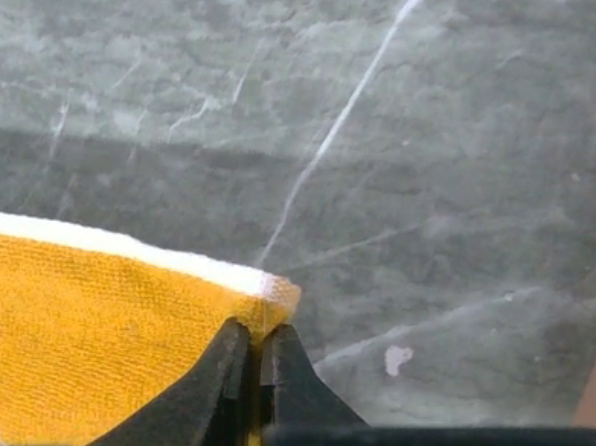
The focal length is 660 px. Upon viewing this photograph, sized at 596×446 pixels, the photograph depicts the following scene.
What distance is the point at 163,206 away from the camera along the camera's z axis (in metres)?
0.20

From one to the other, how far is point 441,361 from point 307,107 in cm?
8.7

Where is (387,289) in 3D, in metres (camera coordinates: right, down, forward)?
(0.027, 0.020, 0.200)

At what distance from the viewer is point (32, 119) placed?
20.6cm

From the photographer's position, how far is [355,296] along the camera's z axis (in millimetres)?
200

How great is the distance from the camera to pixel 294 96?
7.98 inches

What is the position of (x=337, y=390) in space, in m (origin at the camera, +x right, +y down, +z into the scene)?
(0.012, 0.051, 0.199)

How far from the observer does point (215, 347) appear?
0.395ft

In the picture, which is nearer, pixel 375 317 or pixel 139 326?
pixel 139 326

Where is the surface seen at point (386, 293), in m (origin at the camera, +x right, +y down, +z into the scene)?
(0.027, 0.021, 0.200)

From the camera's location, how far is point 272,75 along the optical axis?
20.3 cm

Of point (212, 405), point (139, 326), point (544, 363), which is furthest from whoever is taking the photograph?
point (544, 363)

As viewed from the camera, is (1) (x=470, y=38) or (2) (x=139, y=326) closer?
(2) (x=139, y=326)

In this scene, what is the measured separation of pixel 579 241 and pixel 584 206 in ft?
0.04

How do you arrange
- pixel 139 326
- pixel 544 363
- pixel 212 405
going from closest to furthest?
pixel 212 405
pixel 139 326
pixel 544 363

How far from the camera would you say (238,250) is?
20.2 cm

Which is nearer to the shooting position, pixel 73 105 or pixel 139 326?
pixel 139 326

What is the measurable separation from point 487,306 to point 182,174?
0.330 ft

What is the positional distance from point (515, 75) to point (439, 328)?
0.259 feet

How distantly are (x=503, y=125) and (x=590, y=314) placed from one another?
0.204 ft

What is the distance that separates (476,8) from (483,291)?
0.278 feet

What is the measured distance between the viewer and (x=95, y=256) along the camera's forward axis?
154mm

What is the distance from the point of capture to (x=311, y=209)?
0.20 metres
